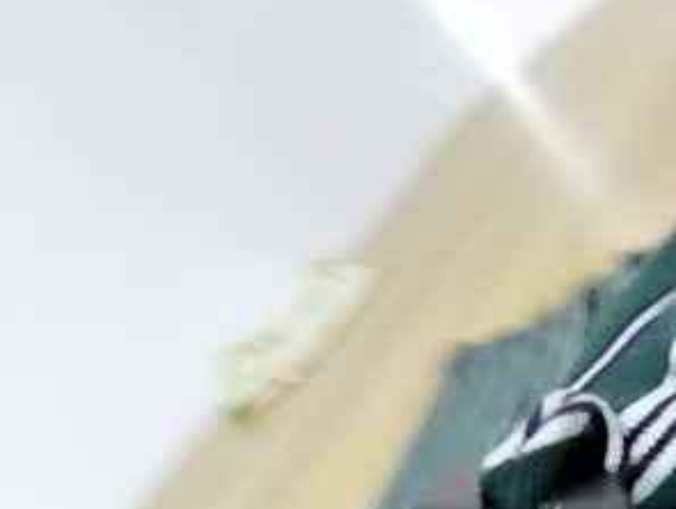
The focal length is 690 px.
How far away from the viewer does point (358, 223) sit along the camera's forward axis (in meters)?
0.874

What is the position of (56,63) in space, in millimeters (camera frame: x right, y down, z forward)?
(-251, -170, 774)

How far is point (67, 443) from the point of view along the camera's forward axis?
0.690 m

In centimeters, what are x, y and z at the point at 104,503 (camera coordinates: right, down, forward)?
(-21.5, 23.3, 68.4)

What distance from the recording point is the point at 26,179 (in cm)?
73.4

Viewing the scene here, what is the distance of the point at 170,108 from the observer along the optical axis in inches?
32.14

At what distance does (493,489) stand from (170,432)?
69.4 cm

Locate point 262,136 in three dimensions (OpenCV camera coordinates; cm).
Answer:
(-7.8, -12.7, 85.6)

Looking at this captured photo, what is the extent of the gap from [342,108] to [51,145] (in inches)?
12.56

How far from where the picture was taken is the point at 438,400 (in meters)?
0.406

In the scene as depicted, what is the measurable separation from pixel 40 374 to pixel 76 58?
304 millimetres

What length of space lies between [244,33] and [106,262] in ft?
1.007

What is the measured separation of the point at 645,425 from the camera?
84mm

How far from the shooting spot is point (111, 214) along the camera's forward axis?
2.500ft

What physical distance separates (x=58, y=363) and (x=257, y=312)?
0.191 m

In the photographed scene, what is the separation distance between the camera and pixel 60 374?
0.705 metres

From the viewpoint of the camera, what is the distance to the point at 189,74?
32.90 inches
